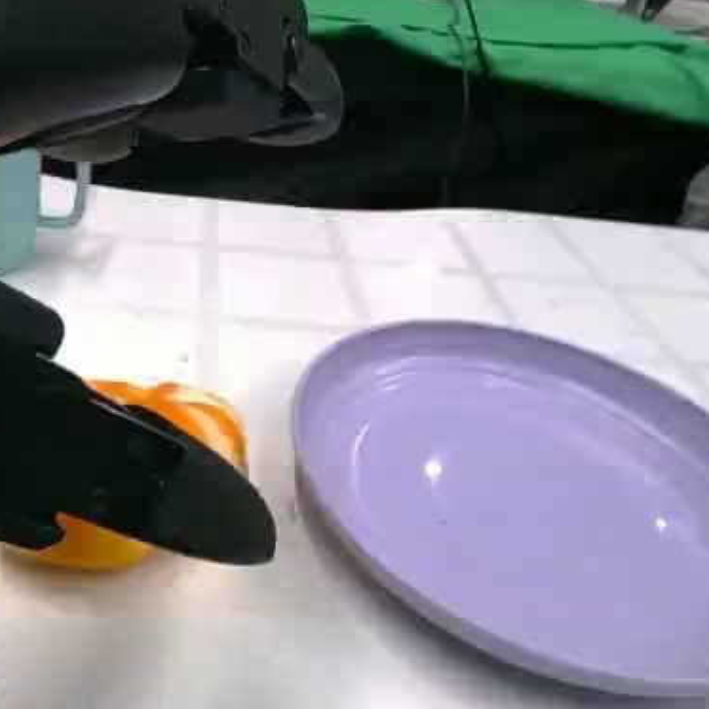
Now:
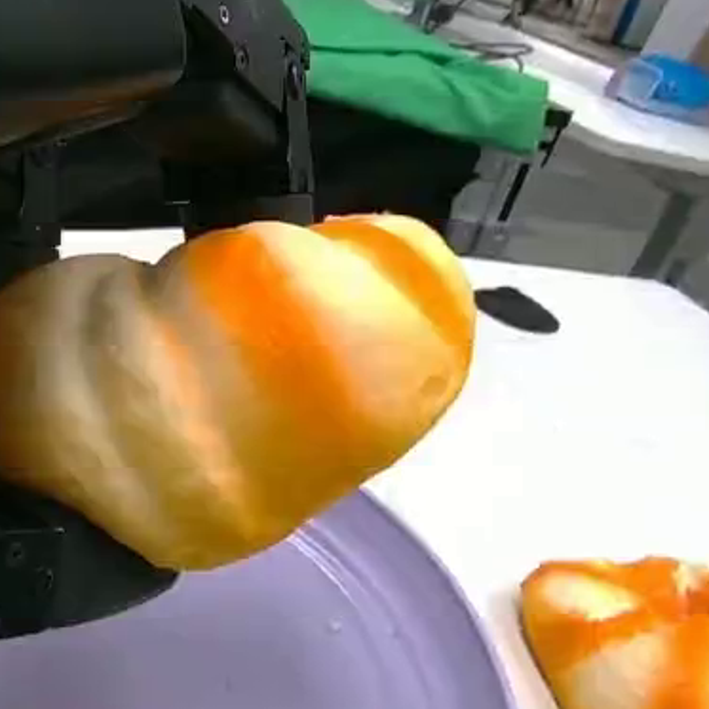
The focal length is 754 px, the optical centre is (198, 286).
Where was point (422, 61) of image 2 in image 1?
[656, 51]
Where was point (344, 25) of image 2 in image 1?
[571, 22]
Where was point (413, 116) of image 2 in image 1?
[649, 105]
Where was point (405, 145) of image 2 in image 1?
[640, 132]
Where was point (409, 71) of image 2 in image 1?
[643, 62]
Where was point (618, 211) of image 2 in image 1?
out of view
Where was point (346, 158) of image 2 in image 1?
[581, 147]
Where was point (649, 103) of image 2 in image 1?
out of view
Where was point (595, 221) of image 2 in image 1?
out of view
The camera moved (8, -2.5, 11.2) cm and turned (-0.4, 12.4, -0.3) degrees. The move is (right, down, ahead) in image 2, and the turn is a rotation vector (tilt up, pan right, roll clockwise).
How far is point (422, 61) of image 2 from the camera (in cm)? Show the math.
Match in image 1: (656, 51)
Lens distortion: too large to triangulate
Depth ≈ 74.3 cm
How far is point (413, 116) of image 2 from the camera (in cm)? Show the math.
Match in image 1: (649, 105)
Lens distortion: too large to triangulate
Depth ≈ 72.2 cm
